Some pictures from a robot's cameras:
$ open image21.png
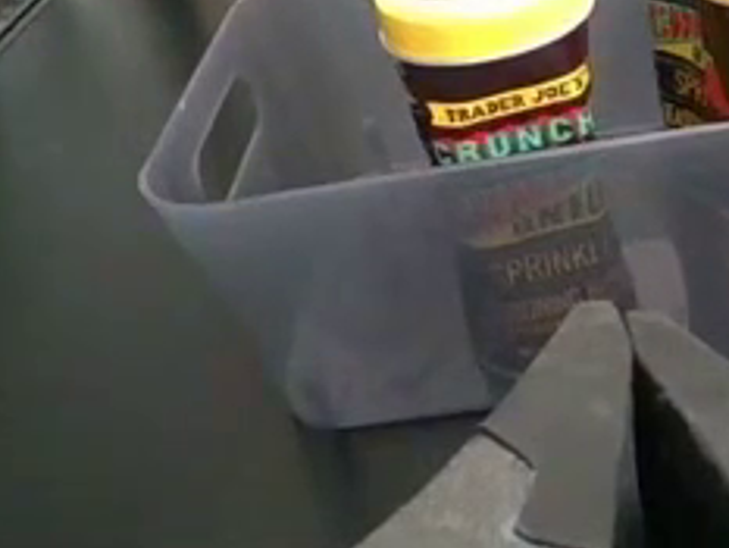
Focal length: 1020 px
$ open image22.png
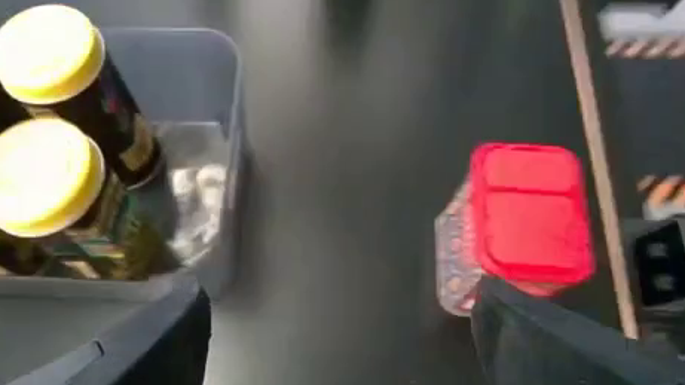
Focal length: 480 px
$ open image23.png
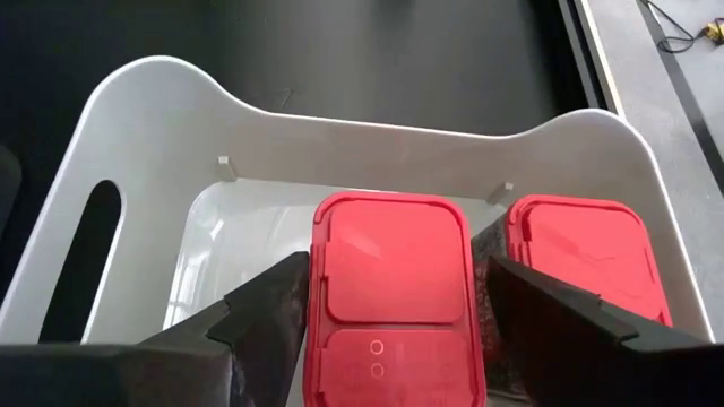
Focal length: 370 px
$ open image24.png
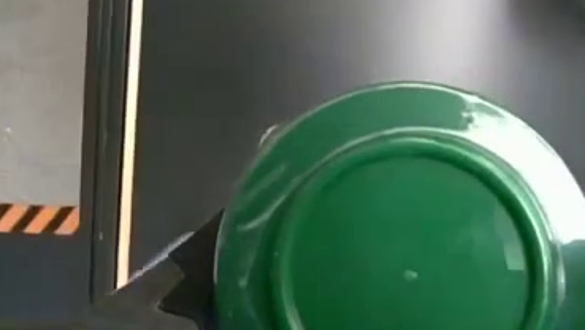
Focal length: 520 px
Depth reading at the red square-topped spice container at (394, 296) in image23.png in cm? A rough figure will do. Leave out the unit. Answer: 10
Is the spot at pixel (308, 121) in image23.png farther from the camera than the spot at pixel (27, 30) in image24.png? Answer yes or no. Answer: no
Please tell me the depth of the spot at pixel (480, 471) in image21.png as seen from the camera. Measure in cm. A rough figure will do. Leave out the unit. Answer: 7
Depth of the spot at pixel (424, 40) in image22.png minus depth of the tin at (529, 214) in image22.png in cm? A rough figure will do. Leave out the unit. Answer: 15
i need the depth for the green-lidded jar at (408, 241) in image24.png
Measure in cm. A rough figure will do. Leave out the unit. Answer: 6
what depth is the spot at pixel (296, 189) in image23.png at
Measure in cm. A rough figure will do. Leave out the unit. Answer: 19
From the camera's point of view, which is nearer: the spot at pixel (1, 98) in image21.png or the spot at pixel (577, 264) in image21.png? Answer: spot at pixel (577, 264) in image21.png
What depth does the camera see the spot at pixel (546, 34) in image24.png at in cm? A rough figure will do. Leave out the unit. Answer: 27
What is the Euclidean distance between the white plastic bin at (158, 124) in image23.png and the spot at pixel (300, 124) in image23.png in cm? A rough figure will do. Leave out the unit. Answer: 5
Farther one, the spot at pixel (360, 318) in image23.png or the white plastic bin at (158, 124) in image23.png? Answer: white plastic bin at (158, 124) in image23.png
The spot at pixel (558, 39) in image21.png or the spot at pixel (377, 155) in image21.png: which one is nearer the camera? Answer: spot at pixel (558, 39) in image21.png
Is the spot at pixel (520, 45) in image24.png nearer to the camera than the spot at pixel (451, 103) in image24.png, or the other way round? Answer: spot at pixel (451, 103) in image24.png
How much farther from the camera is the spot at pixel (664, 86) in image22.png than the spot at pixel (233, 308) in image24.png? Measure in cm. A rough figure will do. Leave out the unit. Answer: 133
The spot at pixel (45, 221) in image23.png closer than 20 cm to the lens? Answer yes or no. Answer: yes
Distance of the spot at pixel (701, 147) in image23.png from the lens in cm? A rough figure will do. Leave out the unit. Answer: 114
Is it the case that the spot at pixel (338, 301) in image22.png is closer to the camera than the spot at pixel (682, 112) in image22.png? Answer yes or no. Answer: yes
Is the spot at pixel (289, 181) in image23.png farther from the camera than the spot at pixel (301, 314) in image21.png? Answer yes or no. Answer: no
